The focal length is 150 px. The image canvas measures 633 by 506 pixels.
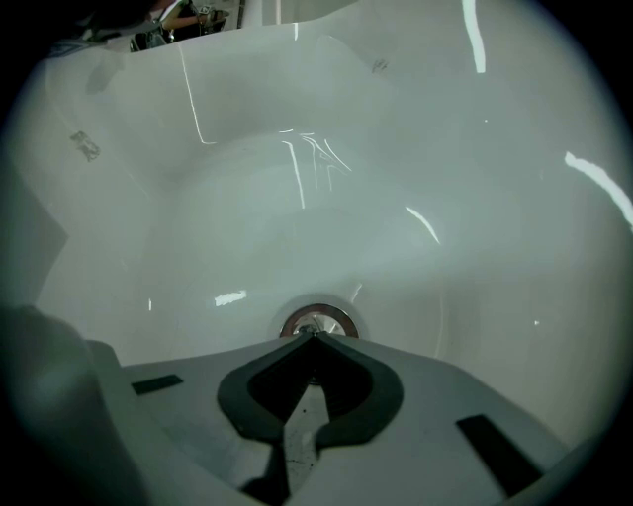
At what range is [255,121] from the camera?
1.048ft

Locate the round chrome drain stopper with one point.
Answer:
[317, 322]

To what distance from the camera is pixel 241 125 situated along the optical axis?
0.319m

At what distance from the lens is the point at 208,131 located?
1.039ft
